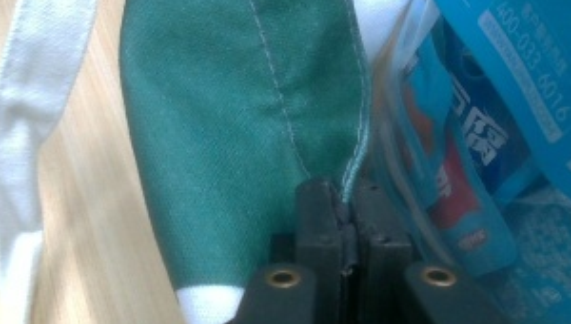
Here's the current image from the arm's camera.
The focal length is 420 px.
**Question:** Estimate depth: the bag at (275, 98). Reply in plain English.
**Answer:** In this image, the depth of the bag at (275, 98) is roughly 13.6 centimeters.

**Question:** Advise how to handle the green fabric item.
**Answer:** Pinch it gently by its stitched edge and lift slowly, since it is soft and will flop.

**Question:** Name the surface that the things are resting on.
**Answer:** a light wooden surface

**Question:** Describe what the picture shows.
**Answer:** A dark gripper is at the stitched edge of a green fabric item with white parts on a light wooden surface, next to blue plastic snack packaging with Chinese text.

